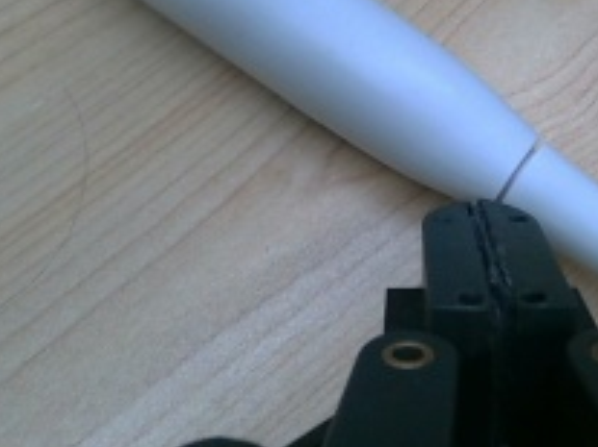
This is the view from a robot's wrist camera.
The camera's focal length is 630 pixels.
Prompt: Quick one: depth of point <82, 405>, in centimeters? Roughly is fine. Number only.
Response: 12

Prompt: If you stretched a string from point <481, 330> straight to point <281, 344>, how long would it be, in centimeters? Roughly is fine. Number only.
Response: 5

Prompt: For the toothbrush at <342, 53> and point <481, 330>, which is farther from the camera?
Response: toothbrush at <342, 53>

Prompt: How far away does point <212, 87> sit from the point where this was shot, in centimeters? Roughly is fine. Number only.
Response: 13

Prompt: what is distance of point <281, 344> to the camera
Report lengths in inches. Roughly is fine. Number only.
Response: 5

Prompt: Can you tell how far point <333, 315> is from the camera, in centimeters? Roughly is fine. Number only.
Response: 12

